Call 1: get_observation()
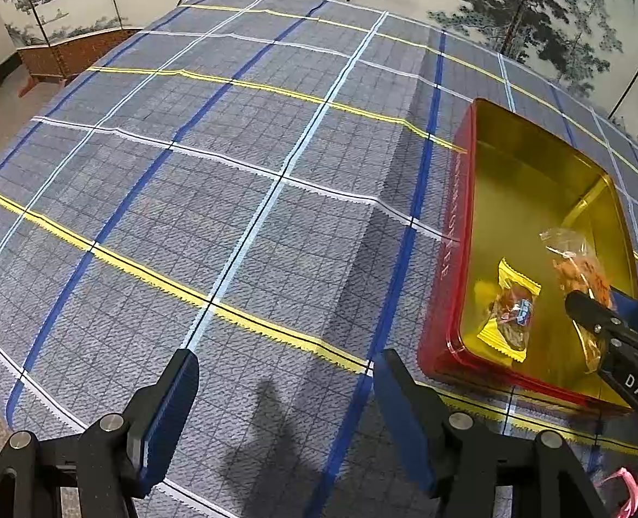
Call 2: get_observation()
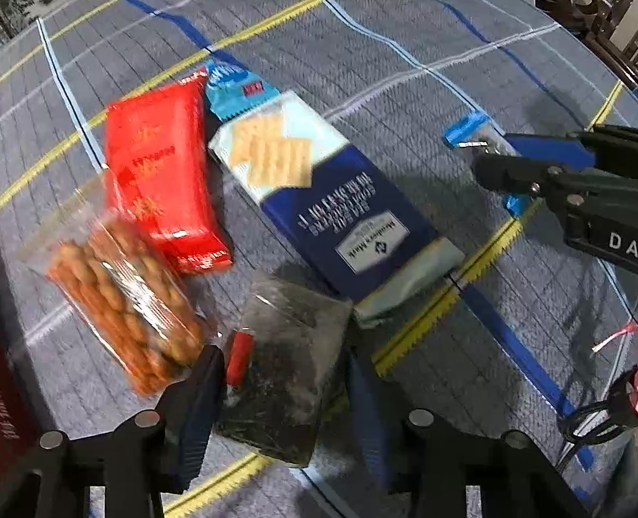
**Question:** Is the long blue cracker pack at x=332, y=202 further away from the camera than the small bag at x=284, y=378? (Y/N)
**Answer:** Y

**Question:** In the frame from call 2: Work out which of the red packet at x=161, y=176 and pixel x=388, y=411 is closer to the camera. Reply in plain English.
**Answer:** Pixel x=388, y=411 sits closer.

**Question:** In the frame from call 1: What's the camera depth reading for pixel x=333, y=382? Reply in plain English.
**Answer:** Looks like 0.179 m.

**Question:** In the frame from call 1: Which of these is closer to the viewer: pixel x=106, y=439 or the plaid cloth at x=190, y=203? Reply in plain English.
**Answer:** Pixel x=106, y=439, it seems.

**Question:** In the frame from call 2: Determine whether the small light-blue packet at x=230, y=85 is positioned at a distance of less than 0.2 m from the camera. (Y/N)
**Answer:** Y

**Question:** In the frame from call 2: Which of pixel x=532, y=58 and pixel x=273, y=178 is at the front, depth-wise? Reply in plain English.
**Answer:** Pixel x=273, y=178 sits closer.

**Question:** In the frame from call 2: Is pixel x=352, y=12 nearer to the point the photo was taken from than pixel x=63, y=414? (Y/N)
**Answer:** N

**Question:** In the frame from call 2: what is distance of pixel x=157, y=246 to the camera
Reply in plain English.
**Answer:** Around 0.129 m.

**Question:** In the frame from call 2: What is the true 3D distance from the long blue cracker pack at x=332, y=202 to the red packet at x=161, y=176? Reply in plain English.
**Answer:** Best guess: 0.077 m.

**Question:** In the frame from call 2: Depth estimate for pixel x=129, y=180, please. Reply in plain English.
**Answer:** Estimated at 0.136 m.

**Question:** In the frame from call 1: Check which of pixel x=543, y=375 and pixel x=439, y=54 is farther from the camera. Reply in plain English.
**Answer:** The farther one is pixel x=439, y=54.

